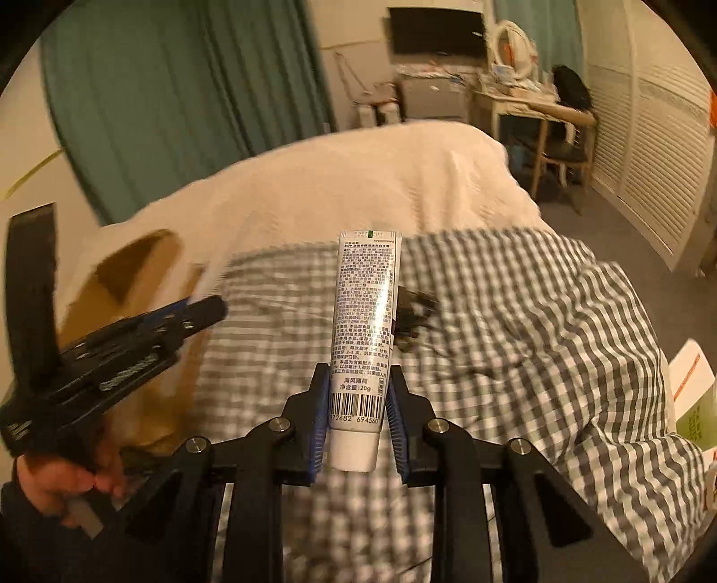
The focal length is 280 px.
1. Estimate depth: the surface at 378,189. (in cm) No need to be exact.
46 cm
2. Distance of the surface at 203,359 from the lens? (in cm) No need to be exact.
32 cm
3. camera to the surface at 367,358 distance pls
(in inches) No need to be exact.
4 in
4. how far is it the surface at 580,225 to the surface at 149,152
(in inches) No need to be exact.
104 in
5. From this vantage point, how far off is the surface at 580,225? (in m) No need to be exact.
1.33 m
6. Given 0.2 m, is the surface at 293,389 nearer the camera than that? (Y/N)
N
